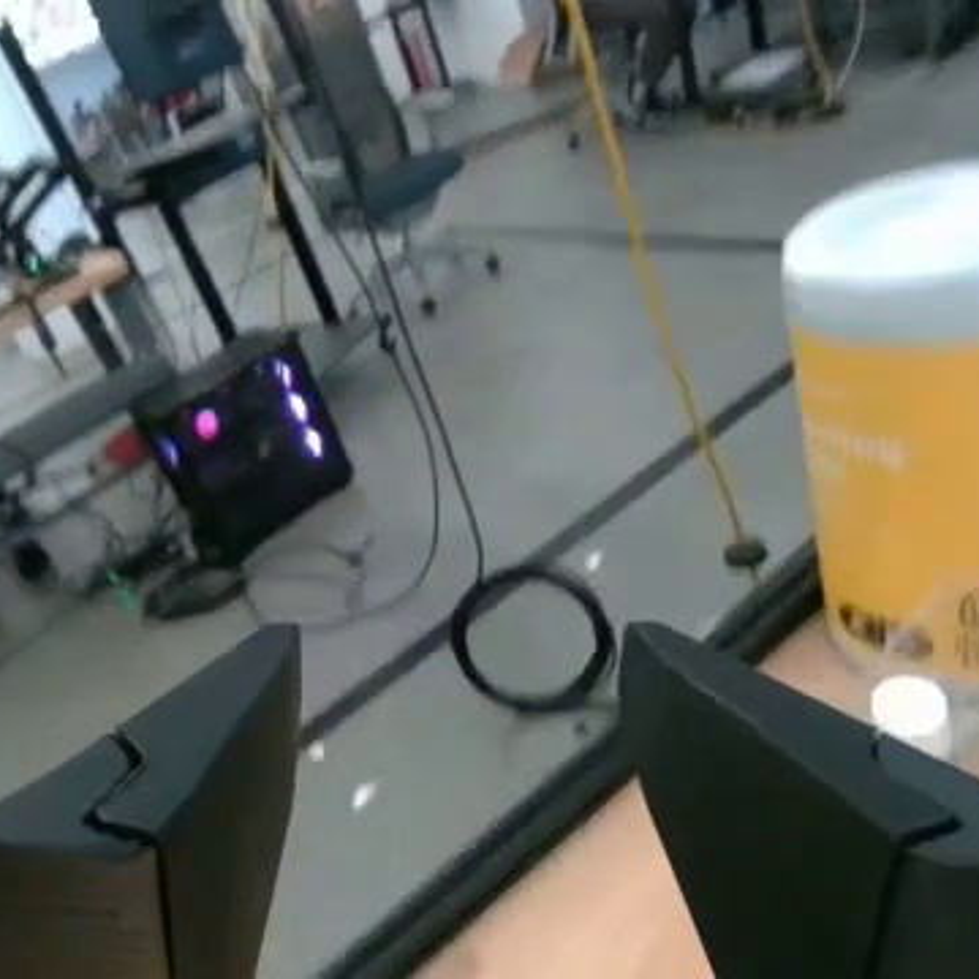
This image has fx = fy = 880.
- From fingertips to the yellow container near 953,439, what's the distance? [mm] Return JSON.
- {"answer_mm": 302}
